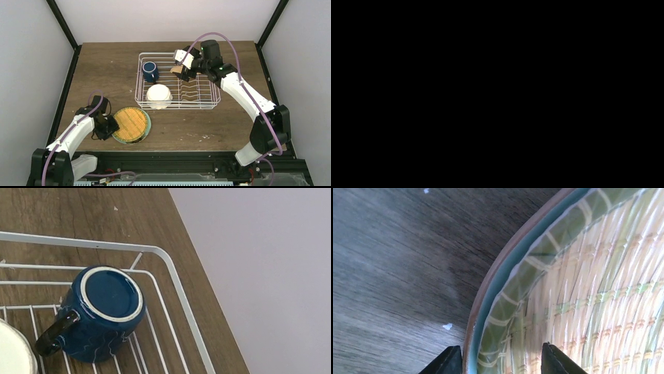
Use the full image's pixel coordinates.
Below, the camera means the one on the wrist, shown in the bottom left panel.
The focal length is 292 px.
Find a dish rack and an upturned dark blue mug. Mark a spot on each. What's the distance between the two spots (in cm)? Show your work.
Dish rack: pixel (16, 237), depth ≈ 26.7 cm
Upturned dark blue mug: pixel (101, 310), depth ≈ 29.0 cm
Difference across the image ≈ 10.2 cm
Depth difference = 29.0 − 26.7 = 2.3 cm
Straight-line distance = √(difference across the image² + depth difference²) = √(10.2² + 2.3²) = 10.5 cm
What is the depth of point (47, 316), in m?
0.369
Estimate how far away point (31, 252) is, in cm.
40.4
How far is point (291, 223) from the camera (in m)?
0.433
